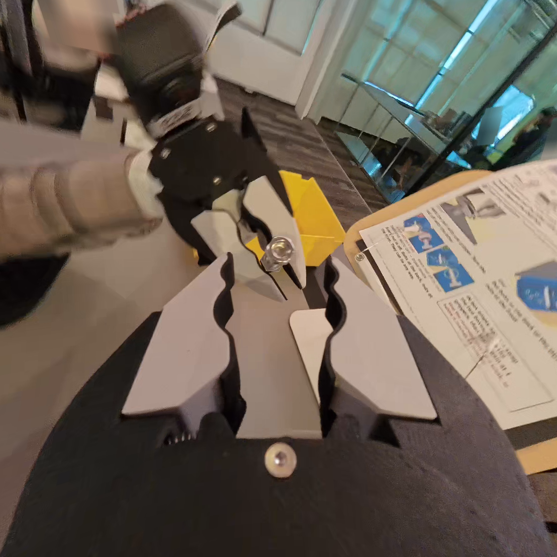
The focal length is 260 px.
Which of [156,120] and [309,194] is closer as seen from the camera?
[156,120]

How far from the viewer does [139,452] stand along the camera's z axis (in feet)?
0.175

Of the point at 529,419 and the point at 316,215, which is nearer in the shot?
the point at 529,419

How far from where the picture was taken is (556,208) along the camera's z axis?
31.8 cm

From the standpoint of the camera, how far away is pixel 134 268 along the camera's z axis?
1.385 feet

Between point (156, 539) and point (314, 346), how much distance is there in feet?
1.411

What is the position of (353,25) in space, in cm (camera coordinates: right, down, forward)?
(115.0, -388.4, 401.9)

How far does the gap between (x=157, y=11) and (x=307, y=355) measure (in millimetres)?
419

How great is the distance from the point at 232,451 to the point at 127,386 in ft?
0.114

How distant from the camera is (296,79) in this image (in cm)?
467.4

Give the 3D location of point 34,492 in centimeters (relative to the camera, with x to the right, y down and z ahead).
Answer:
(-4.6, 4.0, 4.8)

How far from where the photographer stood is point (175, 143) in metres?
0.196

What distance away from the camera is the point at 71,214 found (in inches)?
9.97

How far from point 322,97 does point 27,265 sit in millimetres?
5611

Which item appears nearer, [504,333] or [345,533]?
[345,533]

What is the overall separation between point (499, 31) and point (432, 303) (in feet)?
23.793

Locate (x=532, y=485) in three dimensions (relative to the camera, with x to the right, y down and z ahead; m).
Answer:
(1.781, 1.446, 1.765)

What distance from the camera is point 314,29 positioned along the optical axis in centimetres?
420.8

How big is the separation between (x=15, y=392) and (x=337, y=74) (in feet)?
18.748

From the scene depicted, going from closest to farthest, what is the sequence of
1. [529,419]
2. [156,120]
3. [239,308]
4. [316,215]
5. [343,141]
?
1. [156,120]
2. [529,419]
3. [239,308]
4. [316,215]
5. [343,141]

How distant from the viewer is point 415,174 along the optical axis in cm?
406.2

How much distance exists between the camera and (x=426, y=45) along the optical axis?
4.795 metres

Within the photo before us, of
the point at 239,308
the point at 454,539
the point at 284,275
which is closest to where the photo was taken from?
the point at 454,539
